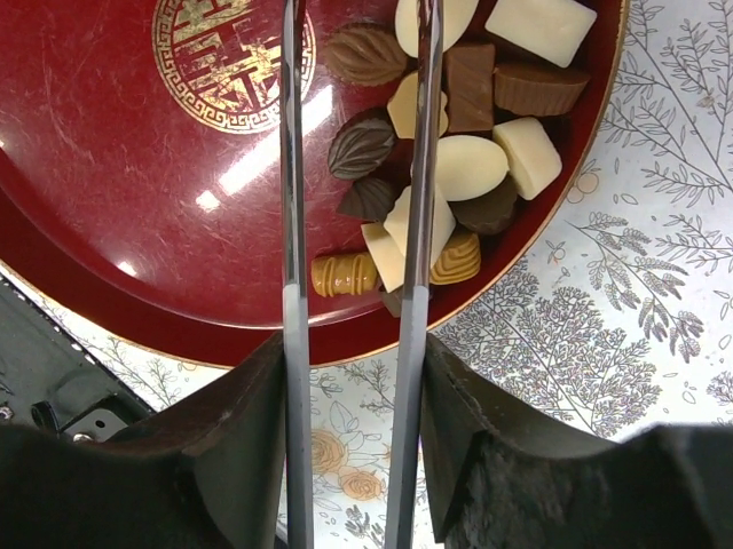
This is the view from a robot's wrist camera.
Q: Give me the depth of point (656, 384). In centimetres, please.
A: 27.8
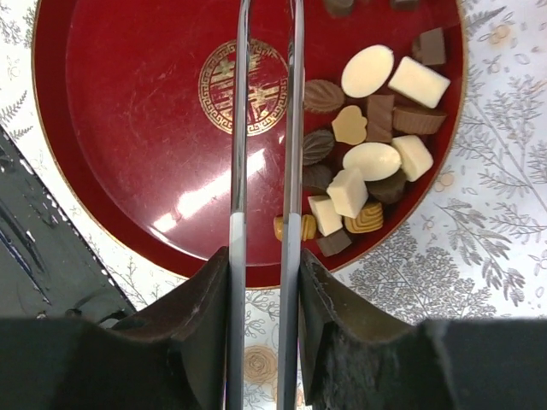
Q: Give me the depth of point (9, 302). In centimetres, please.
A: 32.3
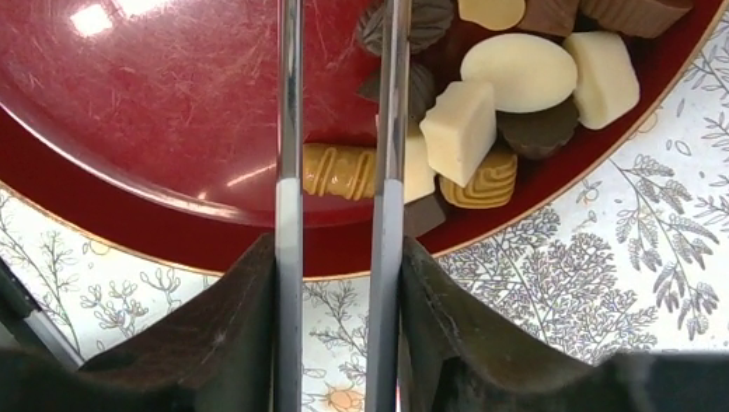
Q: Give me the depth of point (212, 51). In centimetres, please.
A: 21.9
